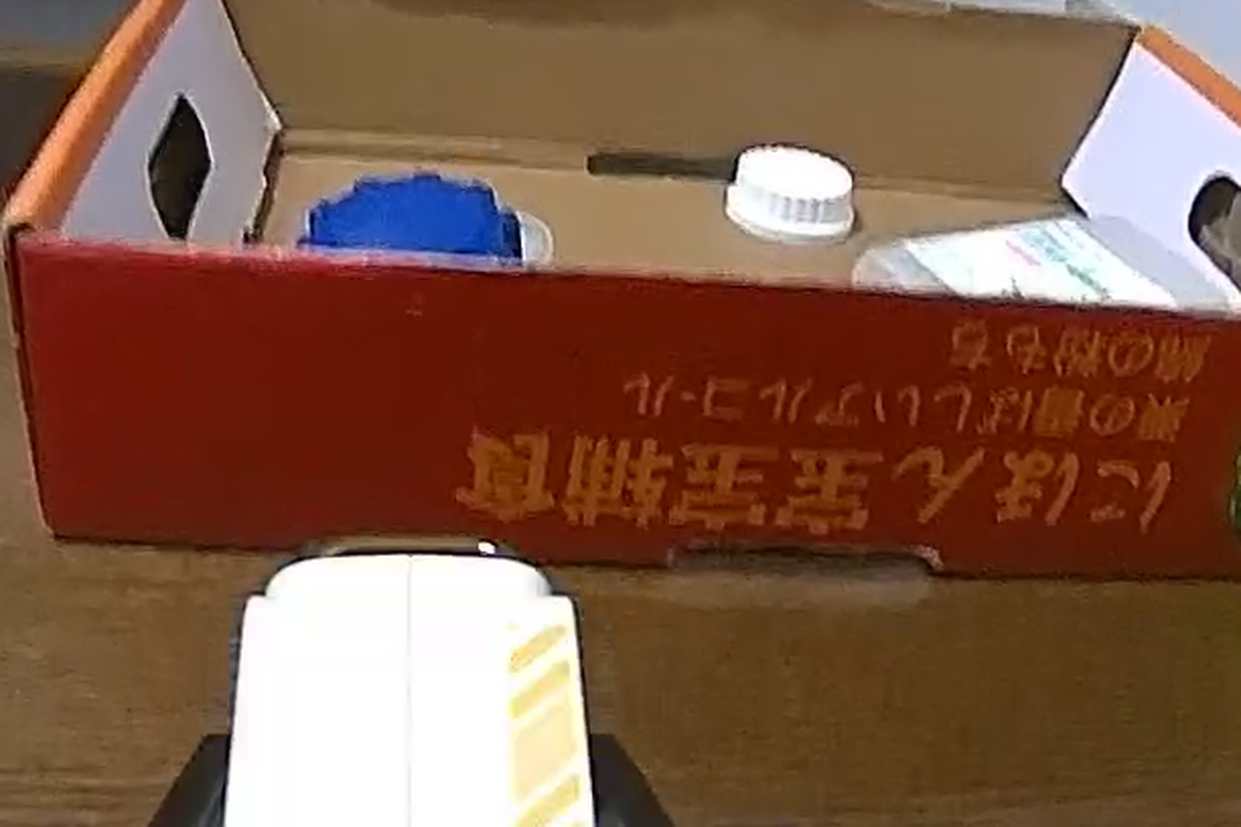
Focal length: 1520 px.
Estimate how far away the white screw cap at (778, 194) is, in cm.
48.3
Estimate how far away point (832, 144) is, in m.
0.503
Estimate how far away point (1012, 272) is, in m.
0.350
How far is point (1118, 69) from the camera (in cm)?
48.3
